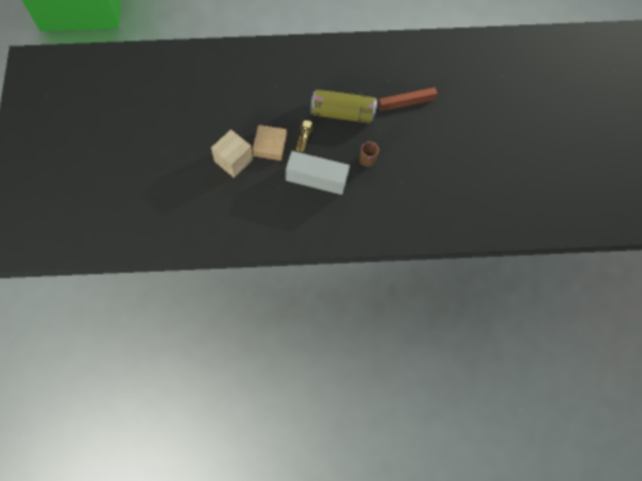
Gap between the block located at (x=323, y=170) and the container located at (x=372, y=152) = 4.3 centimeters
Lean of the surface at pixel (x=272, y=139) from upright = 90°
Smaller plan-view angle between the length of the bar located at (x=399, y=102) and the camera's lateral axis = 15°
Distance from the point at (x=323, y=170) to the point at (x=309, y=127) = 12.2 centimeters
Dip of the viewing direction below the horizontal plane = 69°
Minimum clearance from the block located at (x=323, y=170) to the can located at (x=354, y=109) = 11.5 centimeters
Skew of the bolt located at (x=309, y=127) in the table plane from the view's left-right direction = 76°
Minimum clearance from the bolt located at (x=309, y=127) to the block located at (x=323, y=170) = 2.2 centimeters
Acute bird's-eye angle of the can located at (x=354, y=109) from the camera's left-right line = 8°
